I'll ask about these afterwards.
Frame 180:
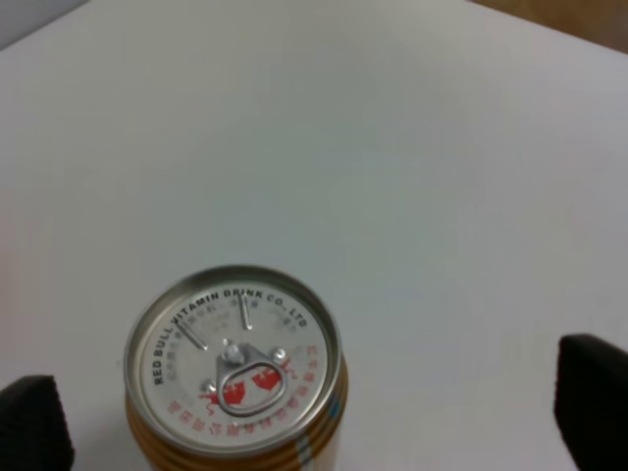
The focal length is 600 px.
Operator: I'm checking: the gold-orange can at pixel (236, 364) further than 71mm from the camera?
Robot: yes
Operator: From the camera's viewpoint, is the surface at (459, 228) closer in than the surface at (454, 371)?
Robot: no
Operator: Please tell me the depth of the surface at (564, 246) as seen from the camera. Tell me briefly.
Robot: Close to 298mm.
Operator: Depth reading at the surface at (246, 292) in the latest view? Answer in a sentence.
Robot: It's about 170mm away.
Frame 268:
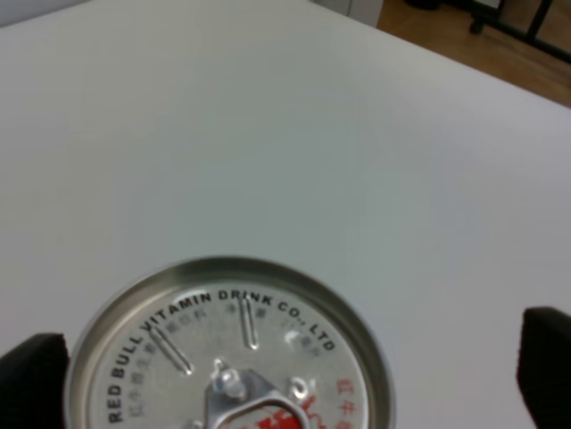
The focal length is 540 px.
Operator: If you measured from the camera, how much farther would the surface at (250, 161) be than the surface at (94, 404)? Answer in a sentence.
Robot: It's 194mm farther away.
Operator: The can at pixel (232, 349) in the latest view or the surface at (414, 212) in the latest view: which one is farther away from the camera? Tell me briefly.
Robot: The surface at (414, 212) in the latest view.
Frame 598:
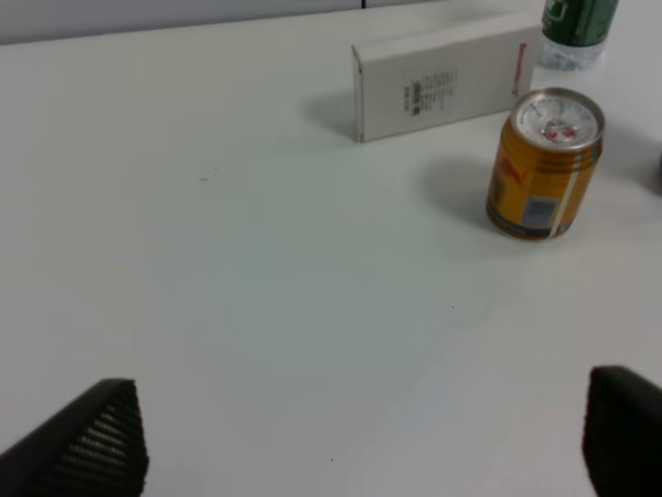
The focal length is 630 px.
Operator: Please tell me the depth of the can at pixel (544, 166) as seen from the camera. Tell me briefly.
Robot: Looks like 389mm.
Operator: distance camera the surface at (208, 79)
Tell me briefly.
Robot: Approximately 577mm.
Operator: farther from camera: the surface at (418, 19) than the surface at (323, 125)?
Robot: yes
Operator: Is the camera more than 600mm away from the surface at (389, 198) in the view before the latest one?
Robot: no
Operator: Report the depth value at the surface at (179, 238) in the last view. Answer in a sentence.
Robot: I'd estimate 458mm.
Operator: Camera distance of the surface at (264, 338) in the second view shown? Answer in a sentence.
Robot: The depth is 105mm.
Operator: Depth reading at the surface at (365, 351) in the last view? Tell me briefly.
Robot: Close to 391mm.
